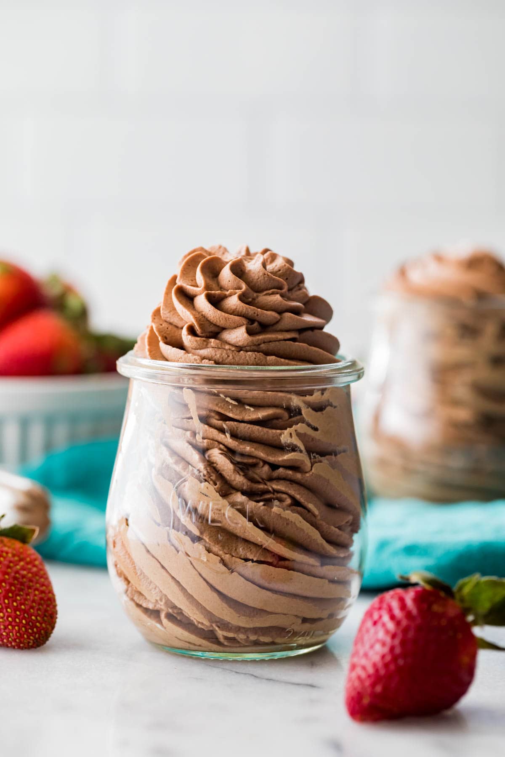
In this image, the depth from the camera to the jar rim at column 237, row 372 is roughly 34.9 cm.
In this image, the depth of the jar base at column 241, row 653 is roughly 36.1 cm.
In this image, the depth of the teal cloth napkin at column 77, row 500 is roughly 52.0 cm.
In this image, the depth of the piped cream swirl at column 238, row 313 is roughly 36.3 cm.
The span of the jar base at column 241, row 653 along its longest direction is 4.5 cm.
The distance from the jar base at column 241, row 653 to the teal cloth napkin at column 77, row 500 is 17.3 cm.
